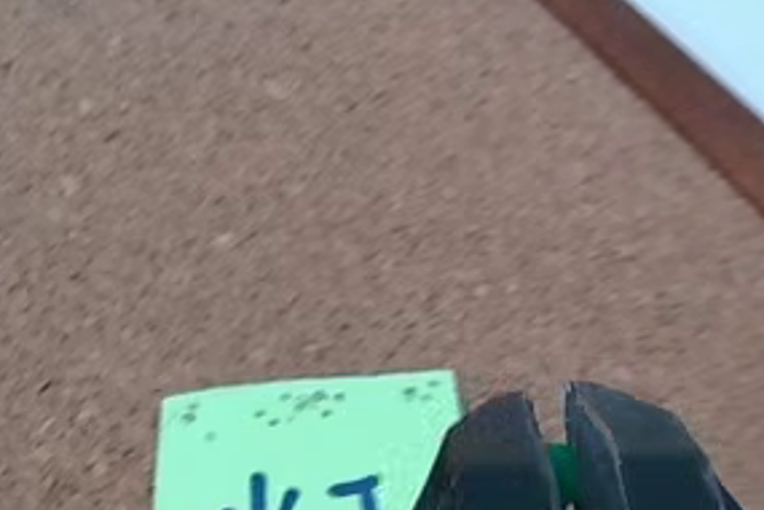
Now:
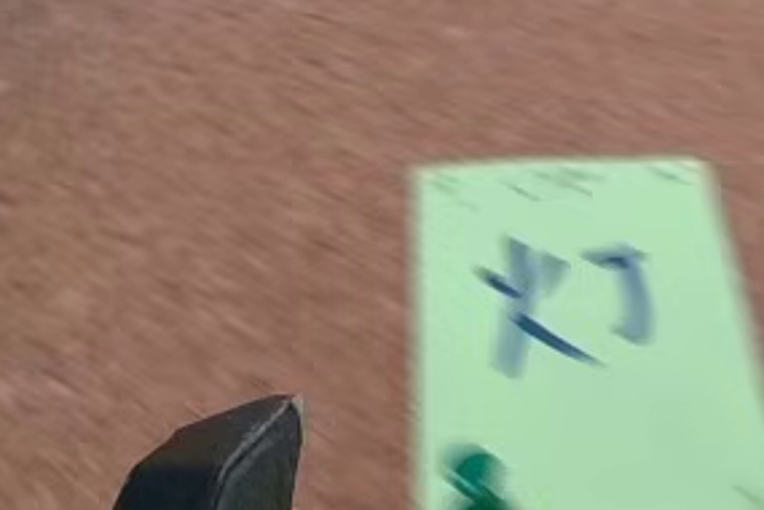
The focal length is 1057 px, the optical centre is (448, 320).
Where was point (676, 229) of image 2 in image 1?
[419, 447]
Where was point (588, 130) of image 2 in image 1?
[342, 341]
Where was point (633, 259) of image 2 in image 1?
[366, 484]
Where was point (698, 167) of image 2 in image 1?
[444, 378]
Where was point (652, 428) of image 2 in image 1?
out of view
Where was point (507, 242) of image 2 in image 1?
[244, 473]
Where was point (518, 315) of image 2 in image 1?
out of view
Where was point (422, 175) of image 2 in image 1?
[166, 402]
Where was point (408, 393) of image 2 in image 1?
out of view
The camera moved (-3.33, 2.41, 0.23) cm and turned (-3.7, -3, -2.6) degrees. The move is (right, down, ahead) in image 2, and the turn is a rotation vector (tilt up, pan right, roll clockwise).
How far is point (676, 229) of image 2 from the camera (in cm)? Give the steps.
Same point in image 1: (419, 447)
Lens distortion: small
Without the rotation = (419, 447) rotated by (3.7, 3, 2.6) degrees = (470, 378)
Shift in x = 470 - 676 = -206 px
Pixels from centre = 470 - 448 = 22 px
Depth = (focal length * move right - pixels from centre * move ahead) / shift = (1057 * (-3.33) - 22 * 0.23) / (-206) = (-3519.81 - 5.06) / (-206) = -3524.87 / (-206) = 17.1 cm
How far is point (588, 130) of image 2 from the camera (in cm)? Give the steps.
Same point in image 1: (342, 341)
Lens distortion: small
Without the rotation = (342, 341) rotated by (3.7, 3, 2.6) degrees = (398, 269)
Shift in x = 398 - 588 = -190 px
Pixels from centre = 398 - 448 = -50 px
Depth = (focal length * move right - pixels from centre * move ahead) / shift = (1057 * (-3.33) - (-50) * 0.23) / (-190) = (-3519.81 - (-11.5)) / (-190) = -3508.31 / (-190) = 18.5 cm
